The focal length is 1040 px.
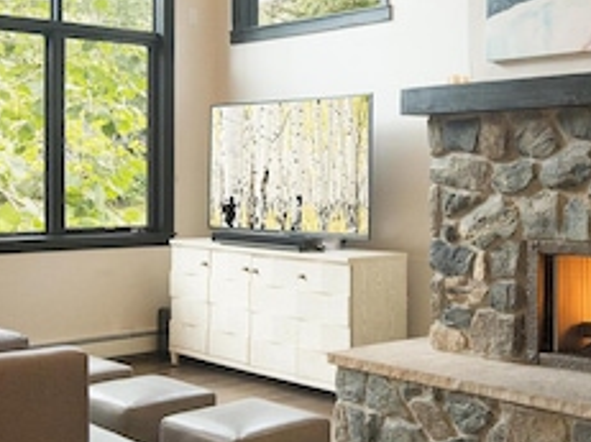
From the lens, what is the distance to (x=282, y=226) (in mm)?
6002

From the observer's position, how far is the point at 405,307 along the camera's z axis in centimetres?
567

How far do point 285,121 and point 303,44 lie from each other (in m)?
0.67

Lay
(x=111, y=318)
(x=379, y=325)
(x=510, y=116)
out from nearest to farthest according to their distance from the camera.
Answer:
(x=510, y=116), (x=379, y=325), (x=111, y=318)

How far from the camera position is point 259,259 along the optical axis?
230 inches

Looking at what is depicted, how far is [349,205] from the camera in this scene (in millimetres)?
5602

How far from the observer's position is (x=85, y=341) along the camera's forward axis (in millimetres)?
6501

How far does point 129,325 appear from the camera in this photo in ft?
21.9

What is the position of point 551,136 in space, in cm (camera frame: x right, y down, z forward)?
(106, -35, 426)

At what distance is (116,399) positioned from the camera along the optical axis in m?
3.74

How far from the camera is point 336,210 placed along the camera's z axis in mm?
5671

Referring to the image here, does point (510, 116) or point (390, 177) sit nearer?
point (510, 116)

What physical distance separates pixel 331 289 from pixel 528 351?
1.29 m

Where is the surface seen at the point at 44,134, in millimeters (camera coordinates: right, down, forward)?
(-1546, -538, 6446)

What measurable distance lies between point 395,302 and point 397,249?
0.36 meters

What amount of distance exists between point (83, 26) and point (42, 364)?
179 inches

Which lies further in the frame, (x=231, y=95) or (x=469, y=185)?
(x=231, y=95)

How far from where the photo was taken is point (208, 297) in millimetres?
6202

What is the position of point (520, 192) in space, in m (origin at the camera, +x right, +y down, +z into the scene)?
(0.96, -0.12, 4.39)

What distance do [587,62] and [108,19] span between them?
3.49m

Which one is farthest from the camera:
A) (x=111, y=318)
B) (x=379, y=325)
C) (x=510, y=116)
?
(x=111, y=318)

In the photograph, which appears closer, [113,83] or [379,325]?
[379,325]

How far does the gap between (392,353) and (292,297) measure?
111 cm
